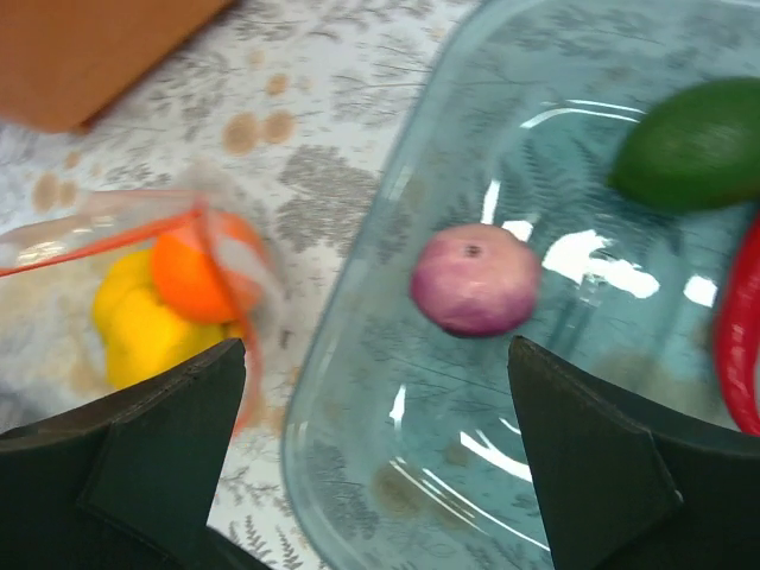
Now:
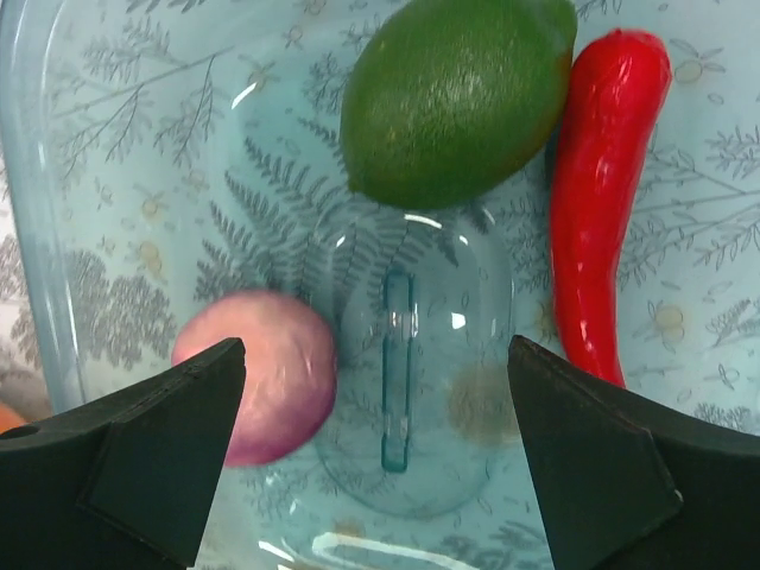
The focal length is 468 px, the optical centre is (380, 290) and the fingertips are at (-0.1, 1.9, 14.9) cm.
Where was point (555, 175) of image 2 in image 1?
[748, 233]
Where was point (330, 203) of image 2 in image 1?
[569, 198]
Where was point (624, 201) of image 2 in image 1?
out of view
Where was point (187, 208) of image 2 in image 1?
[460, 168]
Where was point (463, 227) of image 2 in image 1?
[660, 246]
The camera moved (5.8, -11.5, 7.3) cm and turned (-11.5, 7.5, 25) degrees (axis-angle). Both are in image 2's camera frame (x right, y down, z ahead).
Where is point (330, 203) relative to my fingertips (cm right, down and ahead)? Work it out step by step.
Same point in image 1: (569, 198)
Lens distortion: small
With the camera's turn undone = (569, 198) rotated by (11.5, -7.5, -25) degrees = (436, 40)
Parallax in y = 40 − 203 = -163 px
Pixels from centre = 40 − 290 = -250 px
Depth = (focal length × move down − pixels from centre × move ahead) ÷ parallax = (468 × (-11.5) − (-250) × 7.3) ÷ (-163) = (-5382 − (-1825)) ÷ (-163) = -3557 ÷ (-163) = 21.8 cm
Right of the camera = (x − centre x) × depth ÷ focal length = (330 − 380) × 21.8 ÷ 468 = -2.3 cm
Down from the camera = (y − centre y) × depth ÷ focal length = (203 − 290) × 21.8 ÷ 468 = -4.1 cm
From the fingertips = (right, down, depth) − fingertips = (-2.3, -4.1, 21.8) − (-0.1, 1.9, 14.9) = (-2.2, -6.0, 6.9) cm
Between the fingers? no
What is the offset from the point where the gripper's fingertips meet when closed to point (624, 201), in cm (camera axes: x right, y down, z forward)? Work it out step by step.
Same point in image 1: out of view, so can't triangulate
Depth by eye ≈ 16.4 cm
Right of the camera = (x − centre x) × depth ÷ focal length = (624 − 380) × 16.4 ÷ 468 = 8.6 cm
Down from the camera = (y − centre y) × depth ÷ focal length = (201 − 290) × 16.4 ÷ 468 = -3.1 cm
From the fingertips = (right, down, depth) − fingertips = (8.6, -3.1, 16.4) − (-0.1, 1.9, 14.9) = (8.7, -5.0, 1.5) cm
Between the fingers? no
